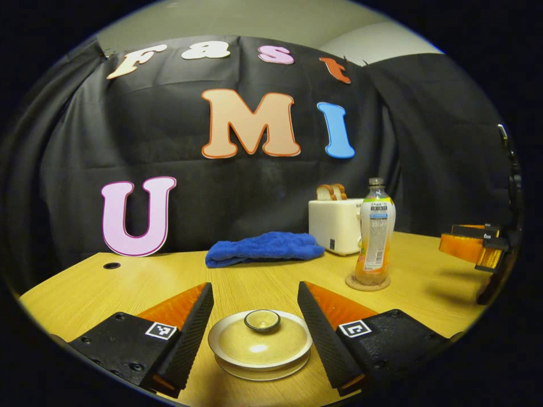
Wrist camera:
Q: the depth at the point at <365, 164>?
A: approximately 68.4 cm
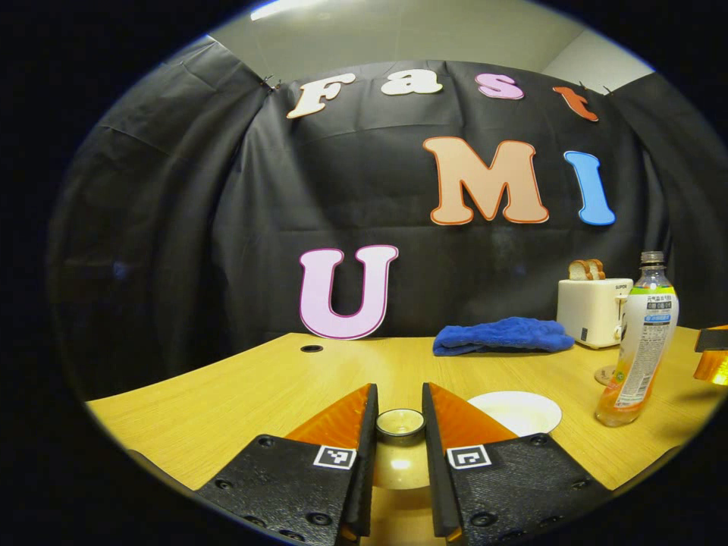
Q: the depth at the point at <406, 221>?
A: approximately 65.6 cm
